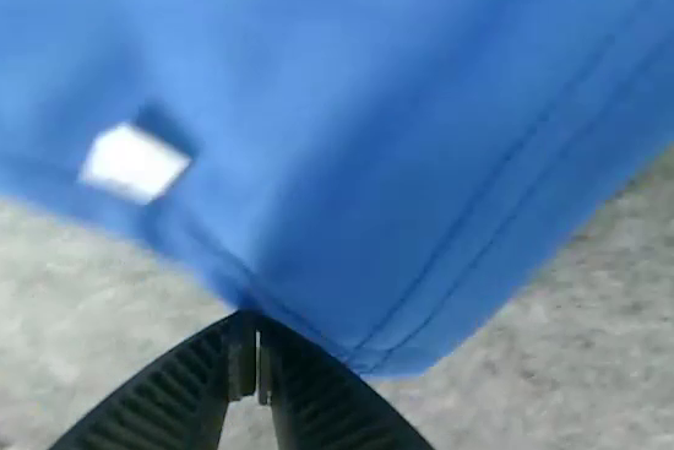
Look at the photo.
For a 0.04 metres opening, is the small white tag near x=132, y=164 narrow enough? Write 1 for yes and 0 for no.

1

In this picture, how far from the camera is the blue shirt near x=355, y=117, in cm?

10.4

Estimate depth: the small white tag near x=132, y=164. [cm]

11.8

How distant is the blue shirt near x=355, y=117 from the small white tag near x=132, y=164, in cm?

4.8

